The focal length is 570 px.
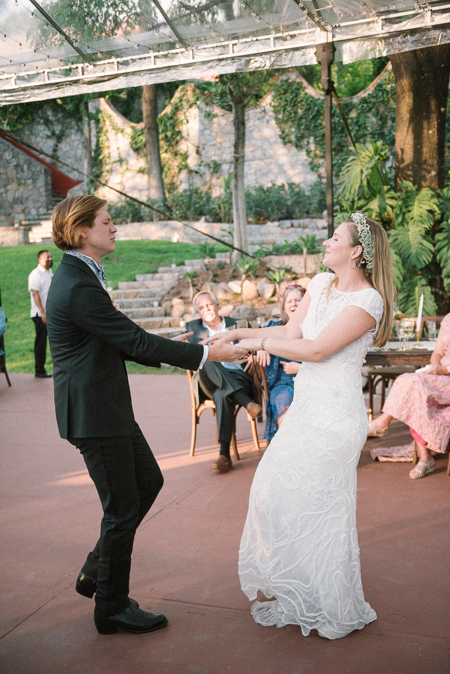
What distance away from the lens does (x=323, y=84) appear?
17.3ft

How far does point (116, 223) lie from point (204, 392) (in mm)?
12814

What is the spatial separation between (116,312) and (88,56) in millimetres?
4363

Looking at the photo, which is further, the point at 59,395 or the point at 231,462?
the point at 231,462

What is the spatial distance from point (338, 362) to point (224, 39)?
415cm

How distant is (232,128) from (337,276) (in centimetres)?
1535

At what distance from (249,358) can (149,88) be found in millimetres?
13984

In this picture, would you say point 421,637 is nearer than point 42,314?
Yes

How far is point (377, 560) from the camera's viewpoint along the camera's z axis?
3.04 m

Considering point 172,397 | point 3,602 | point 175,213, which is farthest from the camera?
point 175,213

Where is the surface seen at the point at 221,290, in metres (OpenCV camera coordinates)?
(-0.07, -0.95, 11.59)

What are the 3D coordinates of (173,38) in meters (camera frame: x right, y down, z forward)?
(-0.48, -2.80, 5.32)

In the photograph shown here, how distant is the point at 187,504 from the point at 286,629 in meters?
1.56

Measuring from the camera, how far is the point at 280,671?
2145 millimetres

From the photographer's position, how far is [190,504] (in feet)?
12.8

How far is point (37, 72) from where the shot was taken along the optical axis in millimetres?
5754

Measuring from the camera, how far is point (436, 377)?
14.5ft

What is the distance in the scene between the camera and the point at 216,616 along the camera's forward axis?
2.53m

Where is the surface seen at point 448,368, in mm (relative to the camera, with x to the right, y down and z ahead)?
(1718, 244, 4359)

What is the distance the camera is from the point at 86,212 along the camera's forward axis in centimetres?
229

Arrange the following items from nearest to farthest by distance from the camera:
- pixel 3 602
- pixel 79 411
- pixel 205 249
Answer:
pixel 79 411, pixel 3 602, pixel 205 249

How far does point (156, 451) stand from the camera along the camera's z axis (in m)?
5.17

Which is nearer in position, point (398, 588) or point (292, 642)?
point (292, 642)
